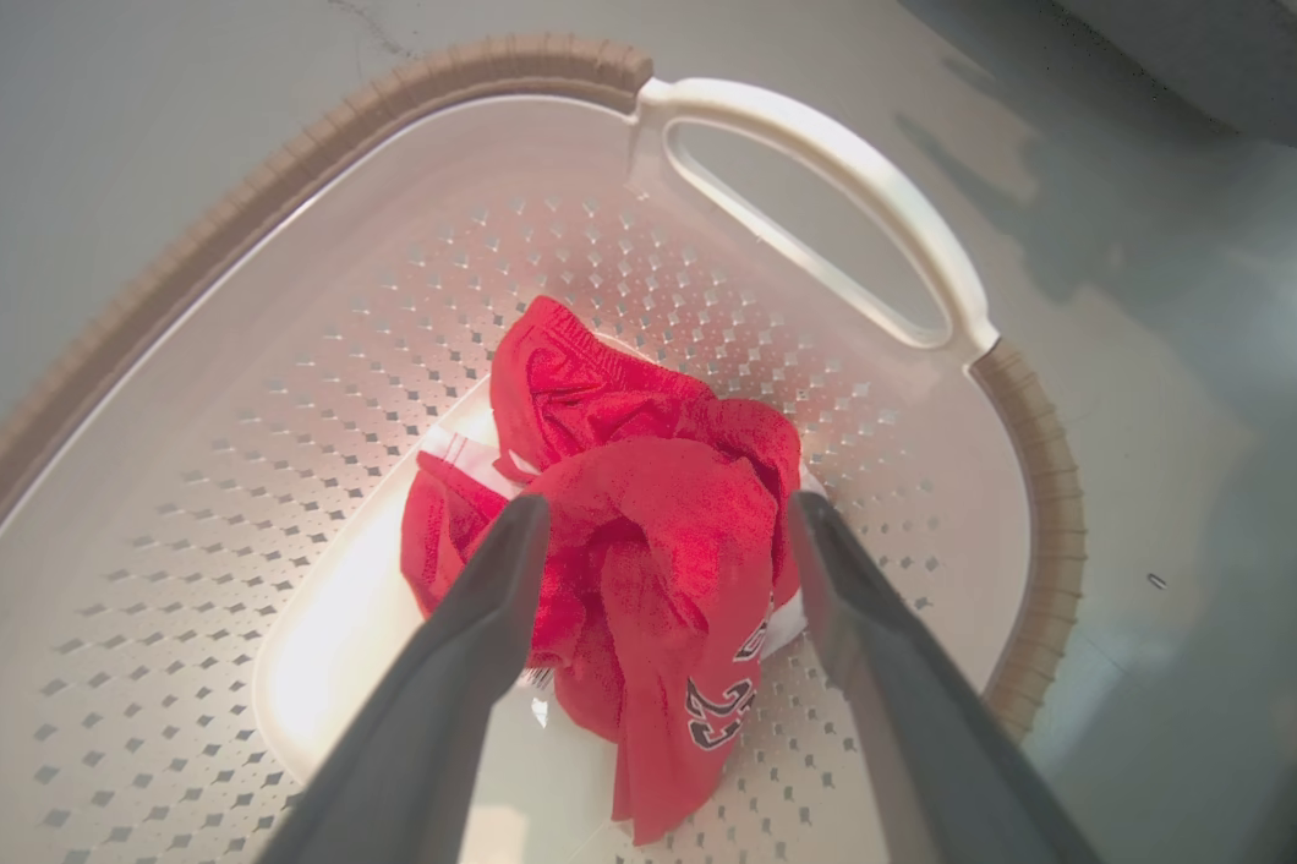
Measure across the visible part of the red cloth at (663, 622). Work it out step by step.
Physical size ≈ 18.8 cm
Endpoints: (639, 358), (681, 820)
Size in pixels = √((681 - 639)² + (820 - 358)²) = 464 px
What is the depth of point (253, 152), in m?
0.318
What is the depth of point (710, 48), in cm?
34.5
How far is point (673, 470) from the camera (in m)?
0.204
